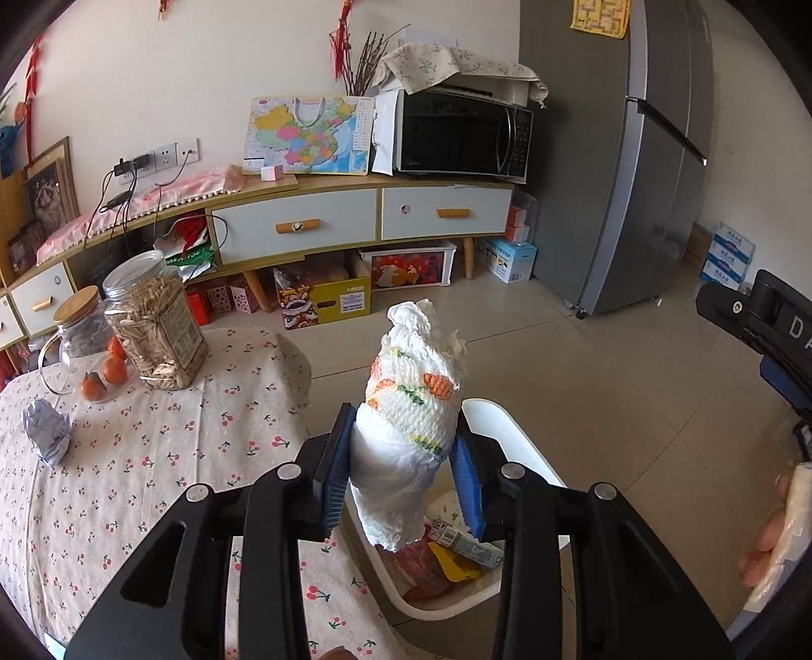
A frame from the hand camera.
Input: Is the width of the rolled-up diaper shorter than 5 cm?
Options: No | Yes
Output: Yes
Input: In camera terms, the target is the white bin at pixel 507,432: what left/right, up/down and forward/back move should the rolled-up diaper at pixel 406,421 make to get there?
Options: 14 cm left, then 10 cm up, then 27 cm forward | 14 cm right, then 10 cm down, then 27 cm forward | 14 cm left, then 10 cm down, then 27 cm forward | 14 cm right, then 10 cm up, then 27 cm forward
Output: 14 cm right, then 10 cm down, then 27 cm forward
